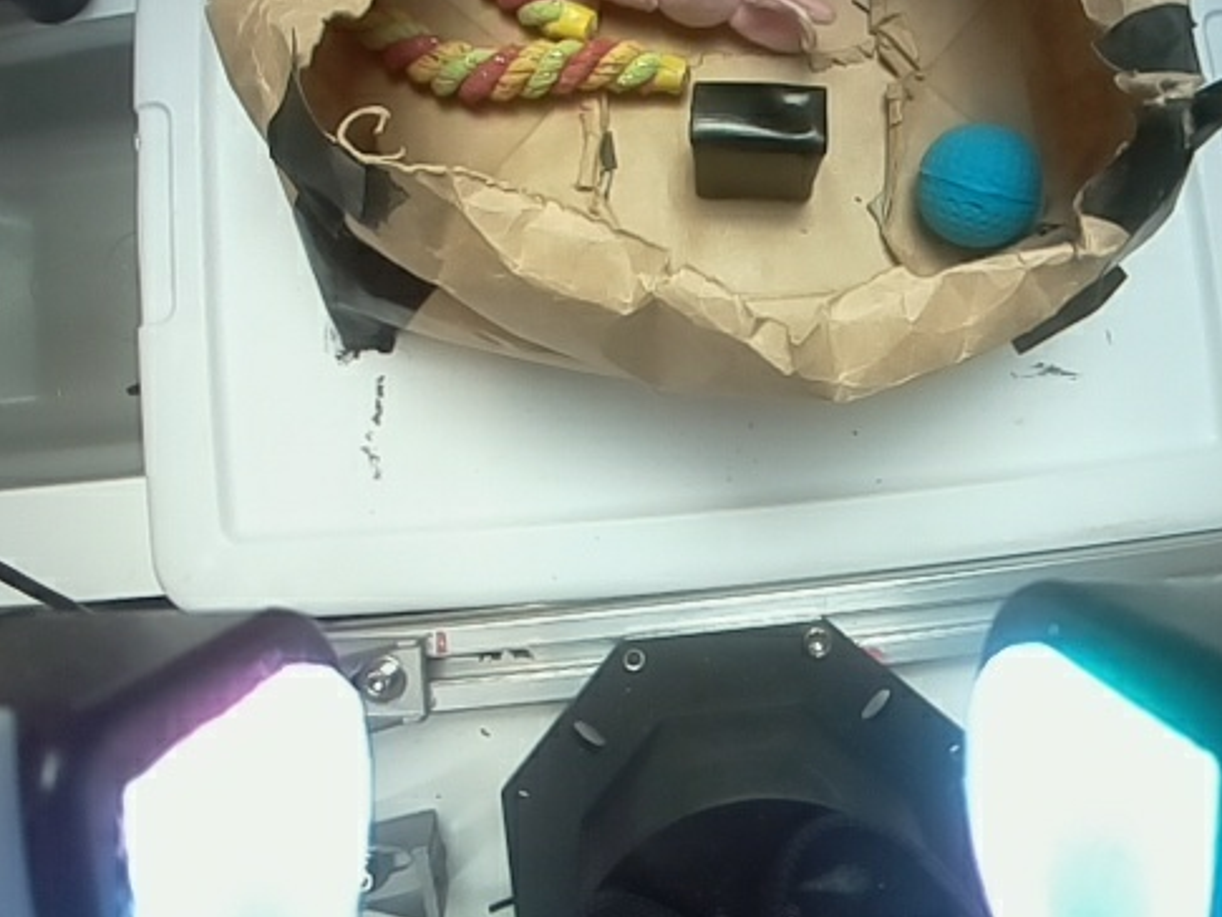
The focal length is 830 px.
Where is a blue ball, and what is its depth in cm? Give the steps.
Position in the image: (978, 190)
Endpoints: (918, 186), (1041, 186)
Span in pixels = 1041 - 918 = 123 px
Actual span ≈ 3.8 cm
Depth = focal length × actual span / span in pixels = 830 × 3.8 / 123 = 25.6 cm
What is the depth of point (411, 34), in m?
0.291
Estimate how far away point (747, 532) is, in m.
0.286
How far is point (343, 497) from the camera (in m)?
0.289
